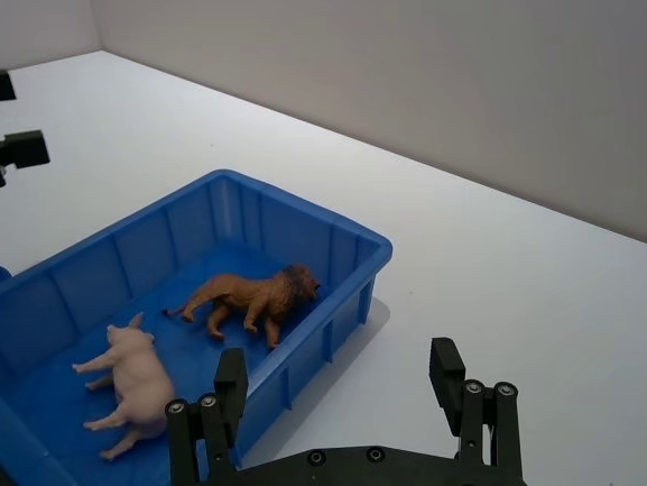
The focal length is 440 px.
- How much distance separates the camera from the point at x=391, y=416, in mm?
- It's about 296 millimetres away.
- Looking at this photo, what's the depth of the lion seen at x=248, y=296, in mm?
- The camera is 331 millimetres from the lion seen at x=248, y=296.
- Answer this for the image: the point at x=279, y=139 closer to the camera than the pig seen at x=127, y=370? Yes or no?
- No.
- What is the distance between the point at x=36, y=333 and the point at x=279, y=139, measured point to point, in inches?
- 15.2 inches
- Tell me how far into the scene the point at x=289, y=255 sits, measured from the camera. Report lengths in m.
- 0.390 metres or so.
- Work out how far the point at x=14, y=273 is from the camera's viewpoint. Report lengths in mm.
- It's about 383 millimetres away.
